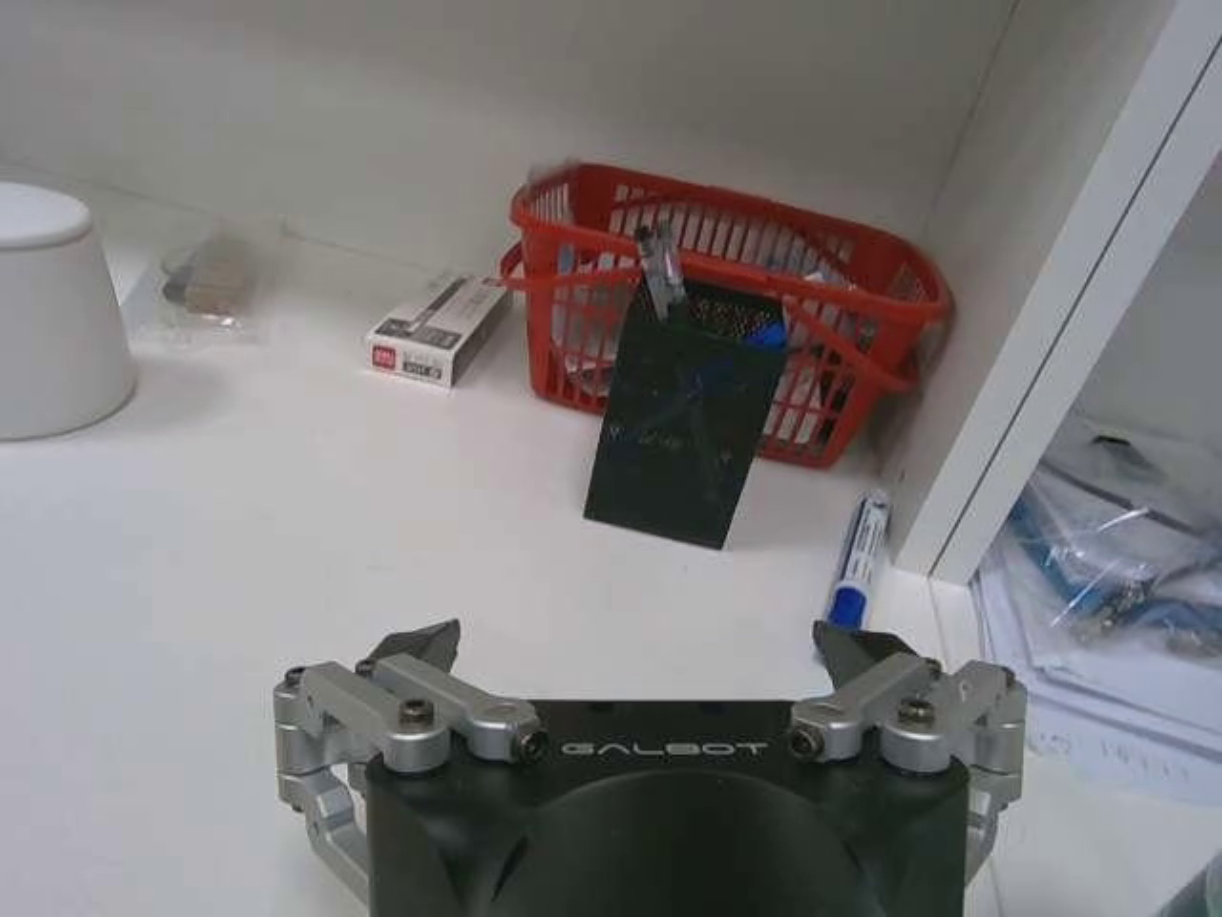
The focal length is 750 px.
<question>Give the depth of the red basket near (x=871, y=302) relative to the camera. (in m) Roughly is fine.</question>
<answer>The depth is 0.37 metres.</answer>
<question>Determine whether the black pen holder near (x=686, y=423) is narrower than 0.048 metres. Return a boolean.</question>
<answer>false</answer>
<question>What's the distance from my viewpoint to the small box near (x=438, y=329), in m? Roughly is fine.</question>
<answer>Around 0.47 metres.</answer>
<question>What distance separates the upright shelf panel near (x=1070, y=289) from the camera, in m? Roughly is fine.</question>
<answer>0.30 metres, roughly.</answer>
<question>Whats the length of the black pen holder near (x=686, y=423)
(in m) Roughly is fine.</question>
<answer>I'd guess 0.13 metres.</answer>
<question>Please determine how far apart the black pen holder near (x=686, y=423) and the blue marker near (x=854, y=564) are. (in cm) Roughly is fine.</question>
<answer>Somewhere around 12 centimetres.</answer>
